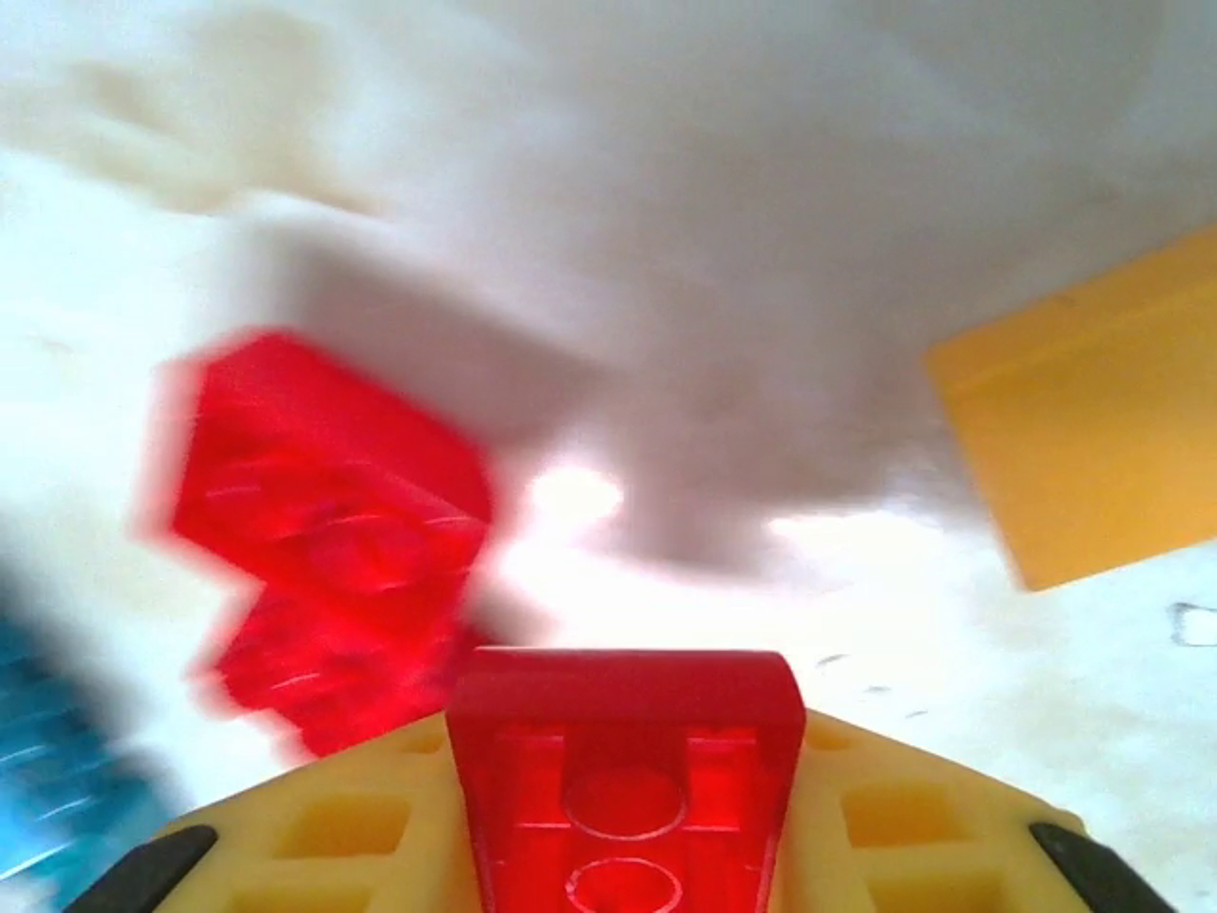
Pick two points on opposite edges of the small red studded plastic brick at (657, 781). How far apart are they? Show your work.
Physical size ≈ 3.1 cm
Edge pixels: (461, 781), (792, 781)
Apparent size = 792 - 461 = 331 px
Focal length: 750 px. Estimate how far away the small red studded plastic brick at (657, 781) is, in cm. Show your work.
Depth = focal length · physical size / apparent size = 750 · 3.1 / 331 = 7.0 cm
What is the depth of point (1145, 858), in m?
0.132
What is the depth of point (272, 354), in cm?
10.5
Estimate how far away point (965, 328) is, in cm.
9.7
